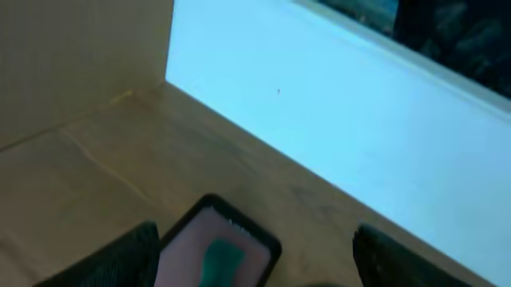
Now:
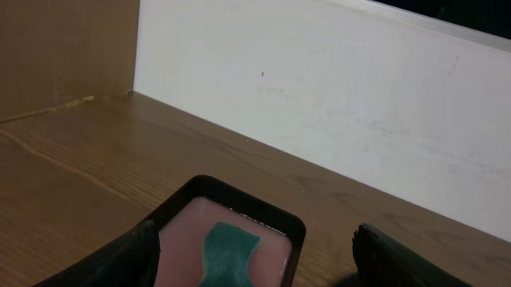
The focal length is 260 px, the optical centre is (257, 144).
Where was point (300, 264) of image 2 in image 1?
[273, 272]
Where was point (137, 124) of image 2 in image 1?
[166, 124]
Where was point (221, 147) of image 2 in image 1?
[234, 153]
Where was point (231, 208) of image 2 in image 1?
[230, 220]
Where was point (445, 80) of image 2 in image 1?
[443, 134]
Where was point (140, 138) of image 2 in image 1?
[168, 141]
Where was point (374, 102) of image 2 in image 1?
[374, 137]
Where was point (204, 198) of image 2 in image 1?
[211, 208]
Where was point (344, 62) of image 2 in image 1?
[354, 98]
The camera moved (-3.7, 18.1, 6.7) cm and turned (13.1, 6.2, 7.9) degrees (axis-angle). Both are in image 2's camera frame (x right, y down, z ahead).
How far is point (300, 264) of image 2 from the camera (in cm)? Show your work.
Same point in image 1: (273, 272)
Lens distortion: small
Corrected for the turn = (273, 272) rotated by (-13.1, -6.2, -7.9) degrees = (270, 354)
Disparity in y = 354 - 264 = 90 px
Pixels from centre = 354 - 144 = 210 px
Depth = (focal length · move down - pixels from centre · move ahead) / disparity = (260 · 18.1 - 210 · 6.7) / 90 = (4706 - 1407) / 90 = 3299 / 90 = 36.7 cm
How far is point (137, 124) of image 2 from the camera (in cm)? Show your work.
Same point in image 1: (166, 124)
Lens distortion: small
Corrected for the turn = (166, 124) rotated by (-13.1, -6.2, -7.9) degrees = (134, 200)
Disparity in y = 200 - 124 = 76 px
Pixels from centre = 200 - 144 = 56 px
Depth = (focal length · move down - pixels from centre · move ahead) / disparity = (260 · 18.1 - 56 · 6.7) / 76 = (4706 - 375.2) / 76 = 4330.8 / 76 = 57.0 cm
